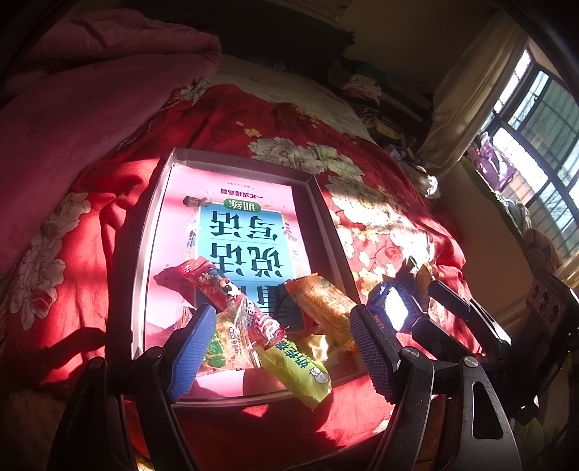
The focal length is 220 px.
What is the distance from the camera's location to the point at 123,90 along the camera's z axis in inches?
9.63

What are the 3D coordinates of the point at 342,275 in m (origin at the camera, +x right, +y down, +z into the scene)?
(0.071, 0.034, 0.269)

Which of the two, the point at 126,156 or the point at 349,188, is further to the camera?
the point at 349,188

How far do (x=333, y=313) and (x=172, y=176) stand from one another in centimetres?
25.7

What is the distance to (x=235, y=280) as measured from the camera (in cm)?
22.6

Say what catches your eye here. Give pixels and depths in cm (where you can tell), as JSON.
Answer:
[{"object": "window", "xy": [543, 126]}, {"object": "orange packet", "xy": [321, 307], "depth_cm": 21.0}, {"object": "curtain", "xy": [470, 90]}, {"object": "red packet", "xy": [224, 290], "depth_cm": 18.7}, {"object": "shallow grey tray", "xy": [152, 225], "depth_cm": 20.7}, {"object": "green packet", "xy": [296, 372], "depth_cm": 16.6}]

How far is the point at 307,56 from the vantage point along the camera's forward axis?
1.391 metres

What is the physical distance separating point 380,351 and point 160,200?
0.873 ft

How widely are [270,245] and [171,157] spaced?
0.583 ft

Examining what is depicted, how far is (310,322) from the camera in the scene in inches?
9.12

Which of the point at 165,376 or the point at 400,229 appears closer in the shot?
the point at 165,376

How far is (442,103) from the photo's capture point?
1.249 m

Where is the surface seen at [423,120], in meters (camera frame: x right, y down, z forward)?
(1.209, -1.113, 1.438)

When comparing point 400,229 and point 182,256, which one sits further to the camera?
point 400,229

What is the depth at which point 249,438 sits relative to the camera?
0.459ft

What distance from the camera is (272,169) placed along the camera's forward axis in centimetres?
33.3

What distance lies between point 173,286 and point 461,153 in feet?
6.511

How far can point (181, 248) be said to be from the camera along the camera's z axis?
0.718 feet
